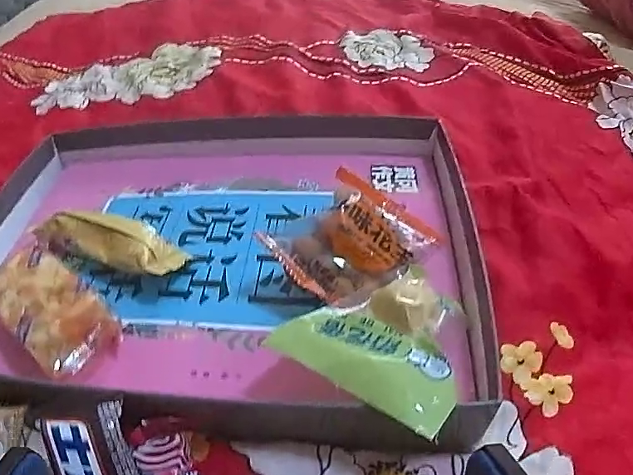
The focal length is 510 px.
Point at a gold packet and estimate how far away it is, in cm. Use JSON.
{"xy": [120, 242], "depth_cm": 27.3}
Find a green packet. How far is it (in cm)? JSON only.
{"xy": [397, 373], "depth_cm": 18.4}
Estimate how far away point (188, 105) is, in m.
0.41
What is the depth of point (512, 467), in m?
0.09
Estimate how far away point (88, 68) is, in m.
0.52
